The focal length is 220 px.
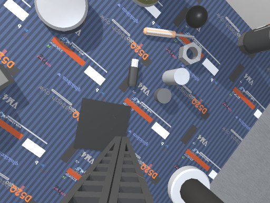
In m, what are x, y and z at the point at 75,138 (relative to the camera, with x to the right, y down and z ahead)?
(-0.111, 0.070, 0.409)

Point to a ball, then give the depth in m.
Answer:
(196, 17), 0.407 m

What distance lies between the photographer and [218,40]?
18.28 inches

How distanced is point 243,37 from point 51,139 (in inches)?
17.28

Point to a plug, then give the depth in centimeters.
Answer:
(133, 73), 41.6 centimeters

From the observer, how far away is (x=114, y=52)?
41.7 cm

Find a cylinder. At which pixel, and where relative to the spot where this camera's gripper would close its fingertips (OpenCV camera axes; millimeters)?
[176, 77], offset (82, -73, 237)

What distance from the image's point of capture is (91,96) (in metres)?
0.413

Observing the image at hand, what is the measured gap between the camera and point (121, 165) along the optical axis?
0.352 feet

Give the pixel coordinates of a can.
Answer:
(62, 14)

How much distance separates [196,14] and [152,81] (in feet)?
0.485

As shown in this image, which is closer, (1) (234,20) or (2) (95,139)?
(2) (95,139)

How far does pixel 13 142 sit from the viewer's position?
1.273 feet

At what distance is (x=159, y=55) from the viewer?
1.435 ft

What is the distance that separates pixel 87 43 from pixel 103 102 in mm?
113

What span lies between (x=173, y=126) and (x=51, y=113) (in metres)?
0.241

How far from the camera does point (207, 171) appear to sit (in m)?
0.479

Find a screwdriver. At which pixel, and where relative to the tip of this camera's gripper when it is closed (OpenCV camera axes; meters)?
(163,33), offset (0.064, -0.162, 0.275)

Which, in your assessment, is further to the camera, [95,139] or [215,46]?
[215,46]

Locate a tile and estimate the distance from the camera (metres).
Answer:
[100, 124], 0.418 metres

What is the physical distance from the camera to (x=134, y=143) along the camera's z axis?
1.436ft

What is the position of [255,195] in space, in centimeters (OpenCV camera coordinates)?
(76.0, 59.3, 138.2)
